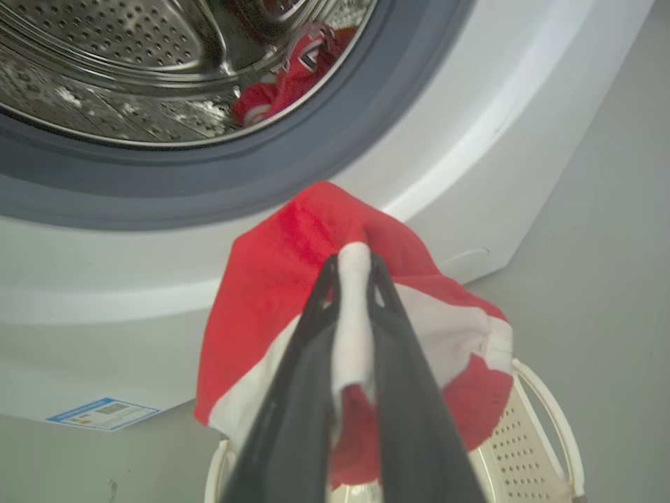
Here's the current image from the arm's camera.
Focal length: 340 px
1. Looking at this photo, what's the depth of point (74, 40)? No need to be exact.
Maybe 0.48 meters.
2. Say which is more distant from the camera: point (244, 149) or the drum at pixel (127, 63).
Probably the drum at pixel (127, 63).
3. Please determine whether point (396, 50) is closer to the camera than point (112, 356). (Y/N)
Y
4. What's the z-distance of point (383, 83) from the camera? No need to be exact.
The camera is 0.23 meters from point (383, 83).
